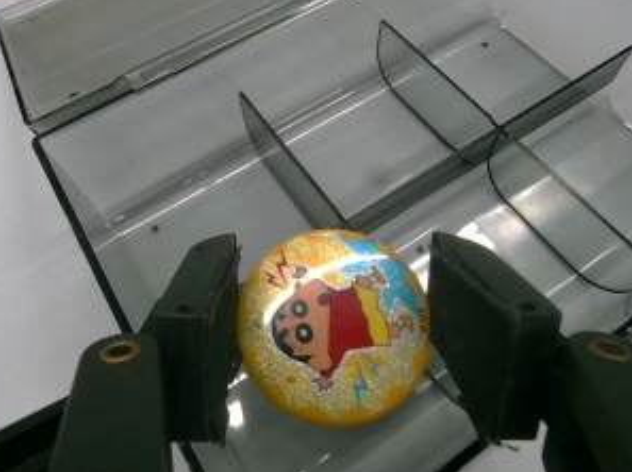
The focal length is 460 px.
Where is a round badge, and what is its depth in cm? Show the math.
Location: (333, 309)
Opposite edges: (334, 230), (334, 424)
Apparent span = 424 - 230 = 194 px
Real span: about 3.7 cm
Distance = focal length * real span / apparent span = 460 * 3.7 / 194 = 8.8 cm
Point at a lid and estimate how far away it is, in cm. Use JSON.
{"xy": [94, 41], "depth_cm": 20.1}
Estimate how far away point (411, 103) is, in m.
0.172
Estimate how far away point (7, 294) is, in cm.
15.5
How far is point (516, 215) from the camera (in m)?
0.153
